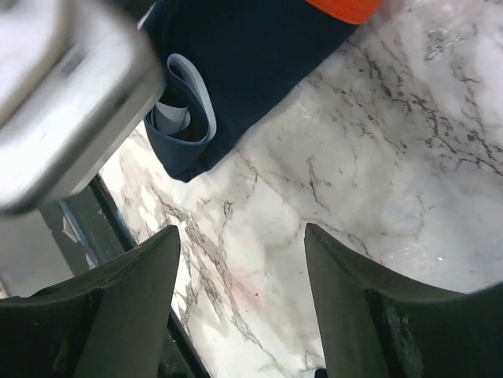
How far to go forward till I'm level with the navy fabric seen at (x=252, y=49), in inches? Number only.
3.4
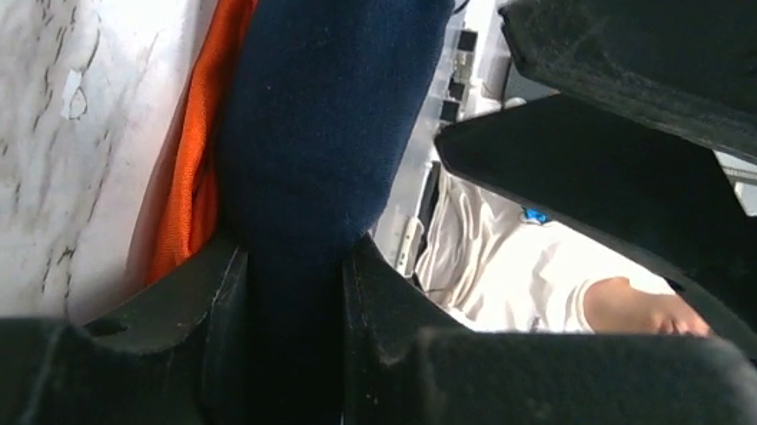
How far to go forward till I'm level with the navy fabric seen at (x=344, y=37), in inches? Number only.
0.3
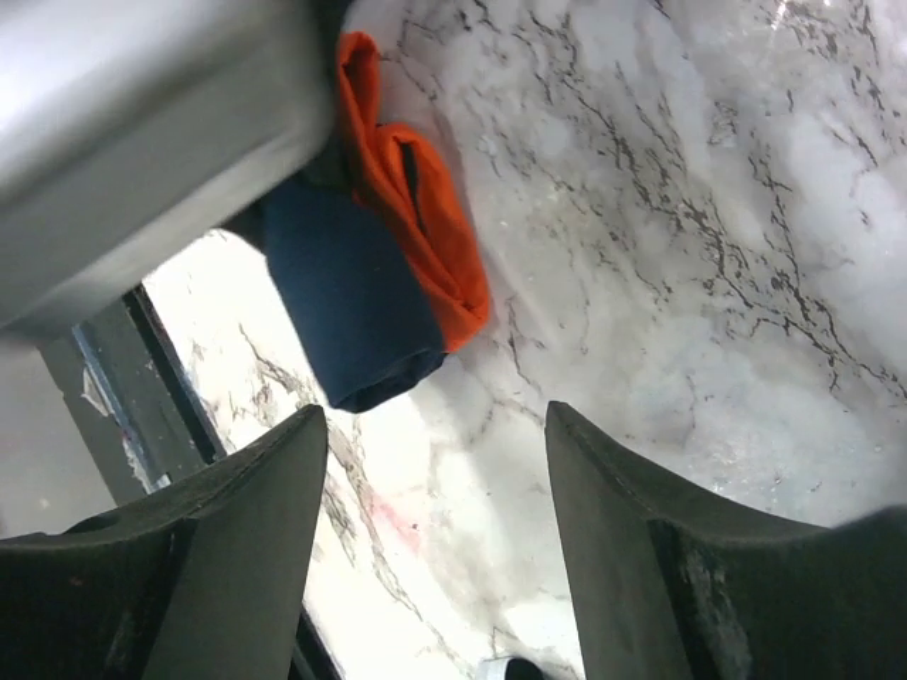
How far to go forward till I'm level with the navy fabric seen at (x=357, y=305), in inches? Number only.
1.1
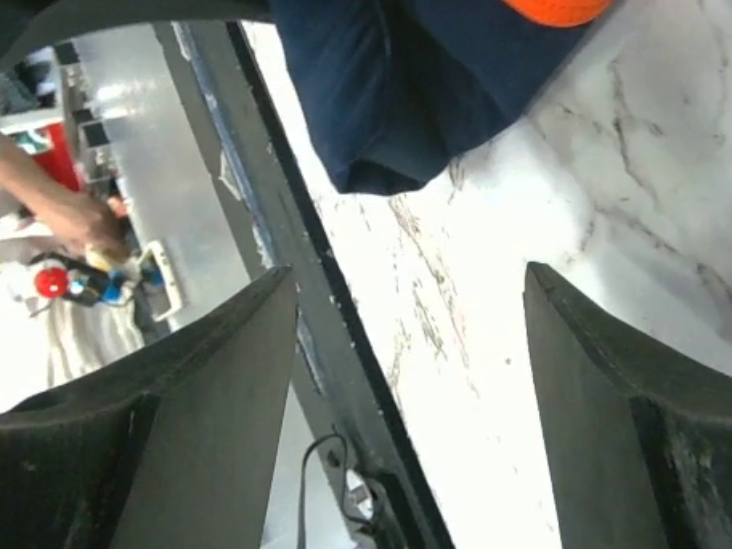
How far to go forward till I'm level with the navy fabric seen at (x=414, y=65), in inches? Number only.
2.2
